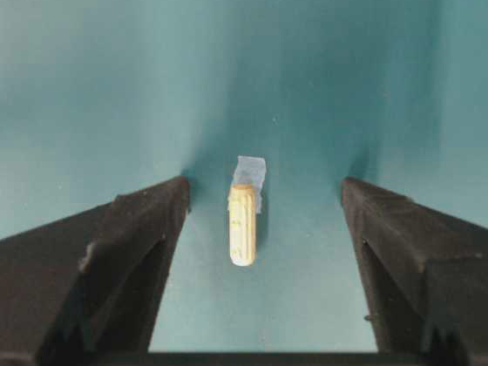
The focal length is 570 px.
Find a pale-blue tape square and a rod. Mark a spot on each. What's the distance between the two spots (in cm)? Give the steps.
Pale-blue tape square: pixel (250, 168), depth ~ 18.2 cm
Rod: pixel (243, 223), depth ~ 18.0 cm
Offset in the image plane ~ 1.8 cm
Depth offset = 18.2 - 18.0 = 0.2 cm
Distance = sqrt(offset in the image plane**2 + depth offset**2) = sqrt(1.8**2 + 0.2**2) = 1.8 cm
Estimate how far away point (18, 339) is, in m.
0.08
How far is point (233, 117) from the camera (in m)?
0.18
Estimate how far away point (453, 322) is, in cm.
7.9
